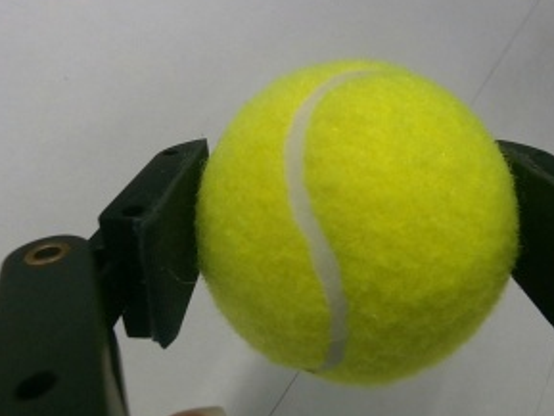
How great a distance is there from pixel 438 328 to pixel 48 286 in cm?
6.7

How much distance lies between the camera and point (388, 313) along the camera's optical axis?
0.072 metres

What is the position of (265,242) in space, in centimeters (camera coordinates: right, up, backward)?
(-0.2, -0.6, -7.6)

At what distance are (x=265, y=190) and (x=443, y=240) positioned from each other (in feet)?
0.108

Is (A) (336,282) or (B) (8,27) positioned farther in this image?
(B) (8,27)

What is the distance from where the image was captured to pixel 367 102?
7.6 centimetres

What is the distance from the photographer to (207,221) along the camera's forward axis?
0.088 m

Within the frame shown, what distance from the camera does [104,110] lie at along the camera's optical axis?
0.225m

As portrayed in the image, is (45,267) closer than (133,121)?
Yes

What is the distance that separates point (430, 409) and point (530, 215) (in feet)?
0.361

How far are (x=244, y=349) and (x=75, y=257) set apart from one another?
0.362 feet

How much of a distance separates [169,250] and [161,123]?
0.497ft

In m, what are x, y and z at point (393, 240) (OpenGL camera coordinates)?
(0.020, -0.006, -0.069)

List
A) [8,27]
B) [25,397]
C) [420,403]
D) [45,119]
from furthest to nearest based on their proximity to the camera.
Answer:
[8,27], [45,119], [420,403], [25,397]

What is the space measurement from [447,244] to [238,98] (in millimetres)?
183

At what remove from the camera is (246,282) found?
3.16 inches

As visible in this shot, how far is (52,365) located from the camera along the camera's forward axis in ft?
0.182

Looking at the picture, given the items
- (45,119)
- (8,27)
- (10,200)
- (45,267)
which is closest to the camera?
(45,267)

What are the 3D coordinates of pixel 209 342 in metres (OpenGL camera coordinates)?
(-0.027, -0.055, -0.174)

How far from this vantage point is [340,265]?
0.072m

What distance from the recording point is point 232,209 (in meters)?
0.081

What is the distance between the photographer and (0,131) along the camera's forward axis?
0.217m

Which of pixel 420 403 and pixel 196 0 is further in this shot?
pixel 196 0
